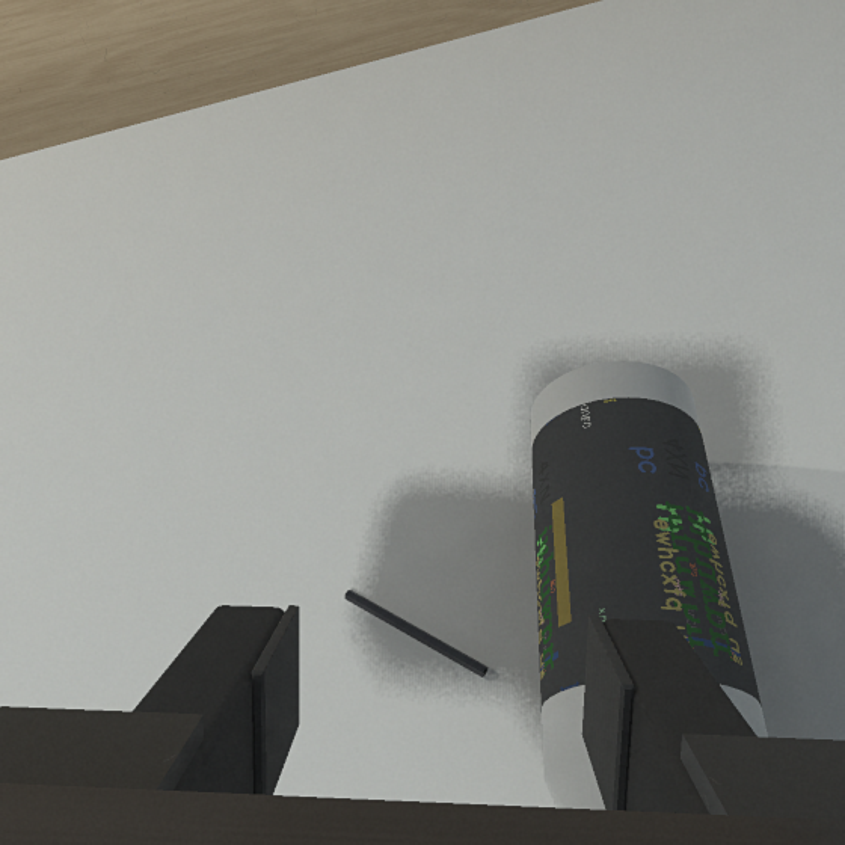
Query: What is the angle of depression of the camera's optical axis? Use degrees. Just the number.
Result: 51
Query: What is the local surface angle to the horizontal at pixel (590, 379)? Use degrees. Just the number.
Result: 18
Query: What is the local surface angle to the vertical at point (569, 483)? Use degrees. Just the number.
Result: 51
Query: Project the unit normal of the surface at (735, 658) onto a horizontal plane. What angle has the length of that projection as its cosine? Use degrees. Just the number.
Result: 44
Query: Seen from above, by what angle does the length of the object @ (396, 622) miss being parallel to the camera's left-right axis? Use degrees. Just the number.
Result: 32
